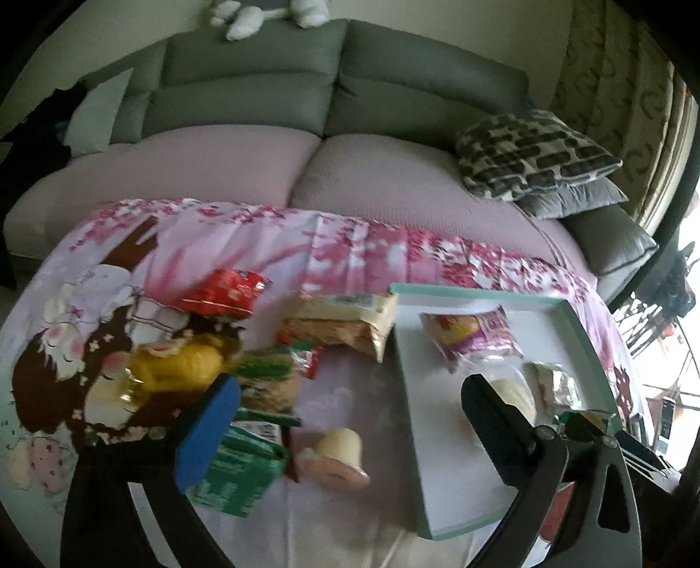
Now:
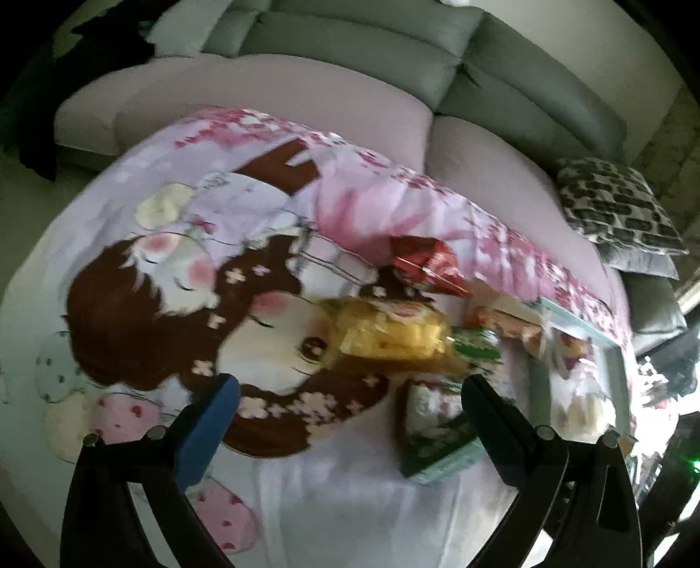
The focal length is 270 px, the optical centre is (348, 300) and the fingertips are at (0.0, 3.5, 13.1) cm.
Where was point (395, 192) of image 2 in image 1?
[222, 236]
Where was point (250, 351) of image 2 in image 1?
[100, 399]
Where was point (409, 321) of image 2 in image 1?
[166, 354]
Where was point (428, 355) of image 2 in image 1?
[204, 382]
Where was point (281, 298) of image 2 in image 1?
[119, 355]
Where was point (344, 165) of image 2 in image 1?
[181, 227]
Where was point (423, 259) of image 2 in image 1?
[203, 293]
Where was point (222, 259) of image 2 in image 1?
[87, 335]
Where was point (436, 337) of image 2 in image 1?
[219, 364]
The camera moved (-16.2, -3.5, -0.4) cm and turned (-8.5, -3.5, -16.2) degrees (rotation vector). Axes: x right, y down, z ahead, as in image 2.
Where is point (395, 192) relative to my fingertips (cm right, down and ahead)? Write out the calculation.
Match in image 1: (222, 236)
Lens distortion: too large to triangulate
Depth ≈ 30.5 cm
Right of the camera ≈ 5.7 cm
Down from the camera ≈ -13.1 cm
Offset = (right, down, depth) - fingertips = (5.7, -13.1, 30.5) - (0.0, 3.5, 13.1) = (5.7, -16.6, 17.4) cm
Is that point where the fingertips would close? no
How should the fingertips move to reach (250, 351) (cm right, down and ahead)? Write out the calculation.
Match in image 1: (100, 399)
Lens distortion: too large to triangulate
Depth ≈ 17.9 cm
Right of the camera ≈ -7.0 cm
Down from the camera ≈ 3.5 cm
Offset = (right, down, depth) - fingertips = (-7.0, 3.5, 17.9) - (0.0, 3.5, 13.1) = (-7.0, 0.0, 4.8) cm
Is that point where the fingertips would close? no
